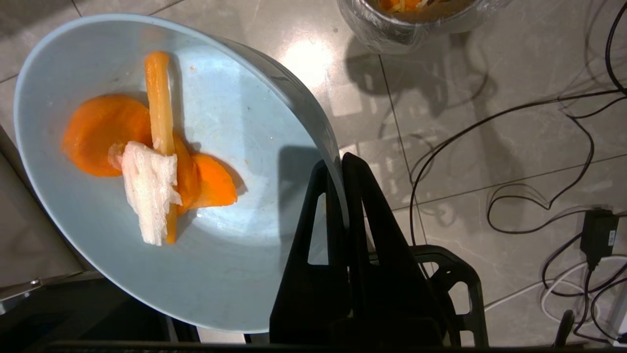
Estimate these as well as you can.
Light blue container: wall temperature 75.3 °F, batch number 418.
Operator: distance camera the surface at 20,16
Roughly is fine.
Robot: 716 millimetres
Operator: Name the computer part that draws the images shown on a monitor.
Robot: The graphics card (GPU)
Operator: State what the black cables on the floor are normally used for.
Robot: Carrying power or data
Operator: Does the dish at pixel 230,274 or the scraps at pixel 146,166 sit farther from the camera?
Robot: the dish
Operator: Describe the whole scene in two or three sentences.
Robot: A black gripper is at the rim of a light blue container holding a few orange pieces and a crumpled whitish piece. Below is a shiny tiled floor with tangled cables on the right. Another container, partly cut off at the top, also has some orange bits in it.
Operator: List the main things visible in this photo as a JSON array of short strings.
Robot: ["light blue container", "orange pieces", "orange stick-shaped piece", "crumpled whitish piece", "black gripper", "container with a clear plastic covering", "black cables", "white cable", "small black box", "tiled floor"]
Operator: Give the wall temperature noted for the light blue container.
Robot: 75.3 °F
